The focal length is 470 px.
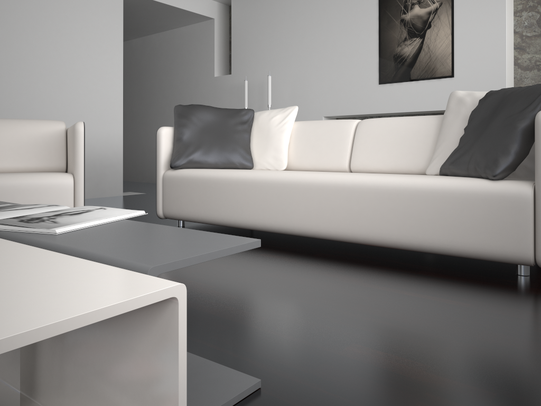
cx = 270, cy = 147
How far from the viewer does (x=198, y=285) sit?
174 centimetres

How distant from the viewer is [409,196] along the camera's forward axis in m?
2.04

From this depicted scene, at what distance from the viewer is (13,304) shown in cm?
58

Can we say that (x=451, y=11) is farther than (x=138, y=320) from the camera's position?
Yes

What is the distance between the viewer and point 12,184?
91.4 inches

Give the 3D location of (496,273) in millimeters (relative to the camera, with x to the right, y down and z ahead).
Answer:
(925, 516, 1901)

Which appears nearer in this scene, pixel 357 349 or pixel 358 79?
pixel 357 349

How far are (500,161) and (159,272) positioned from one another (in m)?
1.58

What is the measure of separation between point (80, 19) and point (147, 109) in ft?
8.24

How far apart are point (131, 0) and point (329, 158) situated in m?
3.72

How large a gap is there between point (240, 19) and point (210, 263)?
4.42 meters

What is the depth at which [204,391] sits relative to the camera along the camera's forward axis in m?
0.94

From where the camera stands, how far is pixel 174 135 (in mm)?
3082

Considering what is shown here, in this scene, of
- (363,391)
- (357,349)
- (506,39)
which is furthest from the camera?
(506,39)

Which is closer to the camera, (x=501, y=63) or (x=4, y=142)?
(x=4, y=142)

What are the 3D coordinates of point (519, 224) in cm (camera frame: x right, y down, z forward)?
(96, 30, 179)

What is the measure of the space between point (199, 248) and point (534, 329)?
1.02 meters

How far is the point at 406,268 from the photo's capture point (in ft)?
6.49

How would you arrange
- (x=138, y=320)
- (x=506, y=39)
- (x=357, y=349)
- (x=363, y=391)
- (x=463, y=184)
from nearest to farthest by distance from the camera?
1. (x=138, y=320)
2. (x=363, y=391)
3. (x=357, y=349)
4. (x=463, y=184)
5. (x=506, y=39)

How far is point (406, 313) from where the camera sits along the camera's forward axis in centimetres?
144

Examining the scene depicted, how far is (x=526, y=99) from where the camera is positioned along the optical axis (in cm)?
195

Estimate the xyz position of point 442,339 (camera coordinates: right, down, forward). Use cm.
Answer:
(46, 51, 124)

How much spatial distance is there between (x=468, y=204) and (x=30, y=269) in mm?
1656
